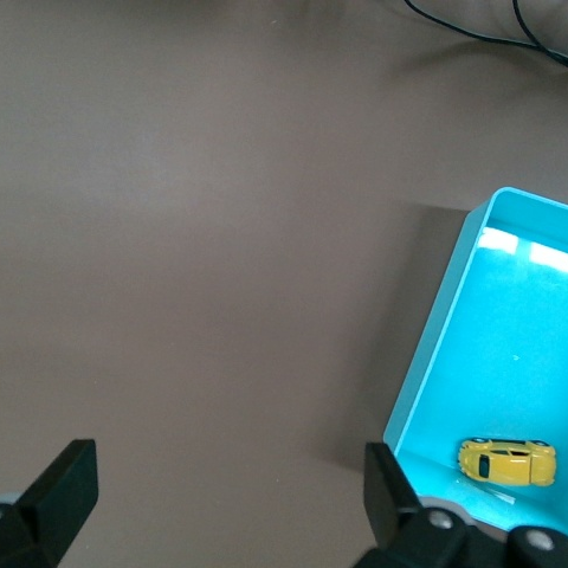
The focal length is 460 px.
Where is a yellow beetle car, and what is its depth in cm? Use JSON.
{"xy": [507, 462], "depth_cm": 51.4}
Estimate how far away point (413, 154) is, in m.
0.549
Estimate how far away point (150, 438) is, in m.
0.597
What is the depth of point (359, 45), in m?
0.552
